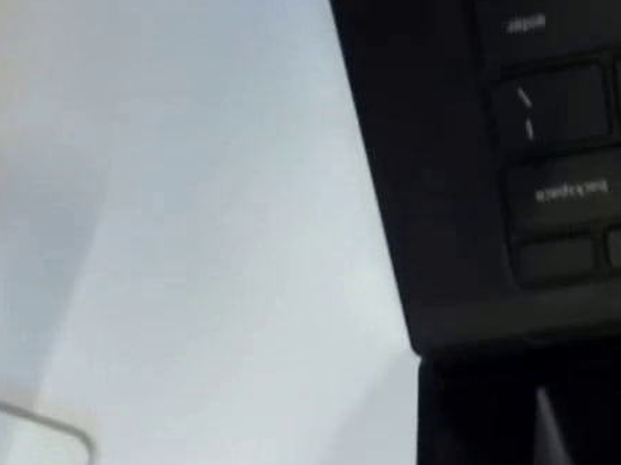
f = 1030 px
Find the distance between pixel (97, 227) and the camera. Measure in cm.
Answer: 24.3 cm
What is the distance between the camera and pixel (572, 123) in cm?
Answer: 20.8 cm
how far away is pixel (324, 51) from pixel (53, 27)
Measure in cm.
Answer: 5.8 cm
How far into the scene is pixel (97, 164), counting from the camera in cm?
Answer: 23.7 cm
